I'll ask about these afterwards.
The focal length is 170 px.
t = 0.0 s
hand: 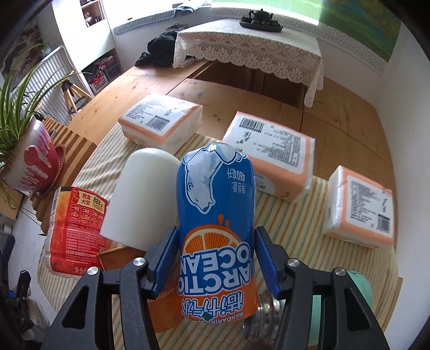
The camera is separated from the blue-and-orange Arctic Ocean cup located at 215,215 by 0.10 metres.
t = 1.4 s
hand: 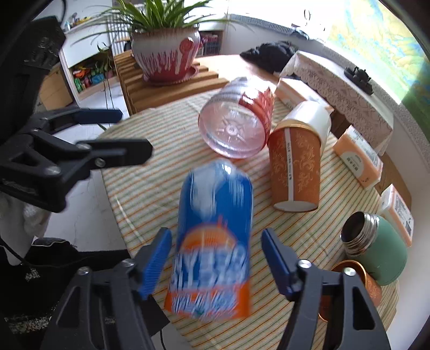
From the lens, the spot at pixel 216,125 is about 0.18 metres away.
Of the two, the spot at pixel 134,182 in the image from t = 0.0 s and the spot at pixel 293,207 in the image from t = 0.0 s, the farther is the spot at pixel 293,207 in the image from t = 0.0 s.
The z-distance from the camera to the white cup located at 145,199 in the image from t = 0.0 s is 0.13 metres.
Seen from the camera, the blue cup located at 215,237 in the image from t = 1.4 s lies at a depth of 0.10 metres.
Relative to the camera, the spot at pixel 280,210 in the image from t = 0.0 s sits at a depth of 0.19 metres.
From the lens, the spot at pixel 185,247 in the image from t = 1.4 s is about 0.10 metres away.
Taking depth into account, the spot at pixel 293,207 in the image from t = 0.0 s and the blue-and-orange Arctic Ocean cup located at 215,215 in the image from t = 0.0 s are 0.14 metres apart.
